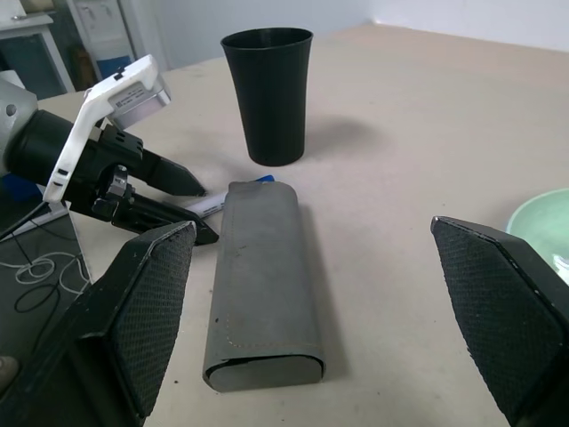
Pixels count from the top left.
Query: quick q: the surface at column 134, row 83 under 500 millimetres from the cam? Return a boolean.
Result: True
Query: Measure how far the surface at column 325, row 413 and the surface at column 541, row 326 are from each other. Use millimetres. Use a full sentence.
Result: From the surface at column 325, row 413 to the surface at column 541, row 326 it is 137 millimetres.
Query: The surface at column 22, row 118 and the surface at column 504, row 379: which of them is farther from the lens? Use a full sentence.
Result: From the camera's viewpoint, the farther of the surface at column 22, row 118 and the surface at column 504, row 379 is the surface at column 22, row 118.
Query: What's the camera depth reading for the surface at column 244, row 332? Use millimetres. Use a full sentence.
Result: The distance between the lens and the surface at column 244, row 332 is 173 millimetres.
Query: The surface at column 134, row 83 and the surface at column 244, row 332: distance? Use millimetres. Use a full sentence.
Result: The 3D distance between the surface at column 134, row 83 and the surface at column 244, row 332 comes to 160 millimetres.
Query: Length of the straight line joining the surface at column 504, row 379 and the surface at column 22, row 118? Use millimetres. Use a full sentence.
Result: The estimated distance from the surface at column 22, row 118 to the surface at column 504, row 379 is 278 millimetres.
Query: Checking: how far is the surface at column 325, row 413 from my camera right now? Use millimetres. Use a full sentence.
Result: The photo places the surface at column 325, row 413 at a depth of 170 millimetres.
